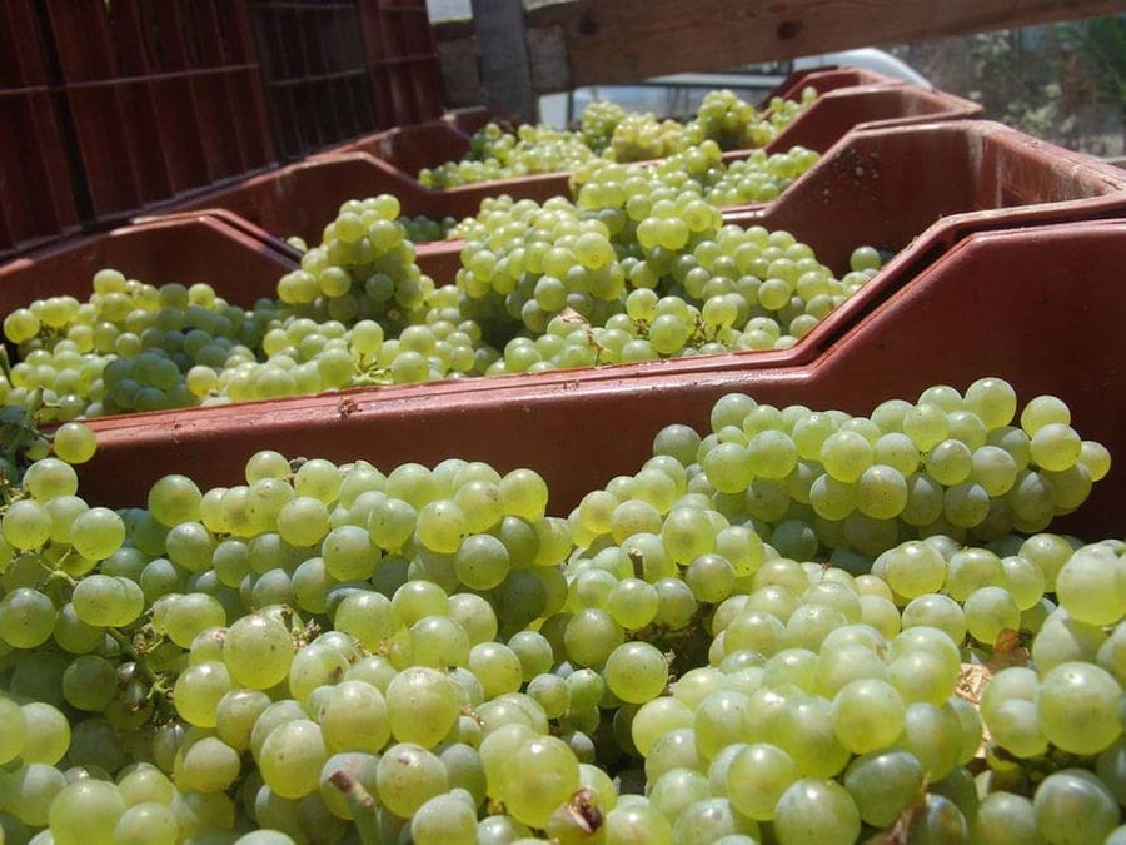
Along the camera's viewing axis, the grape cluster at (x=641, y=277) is 0.762 metres out.
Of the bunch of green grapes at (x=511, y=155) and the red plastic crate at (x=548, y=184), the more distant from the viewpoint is the bunch of green grapes.
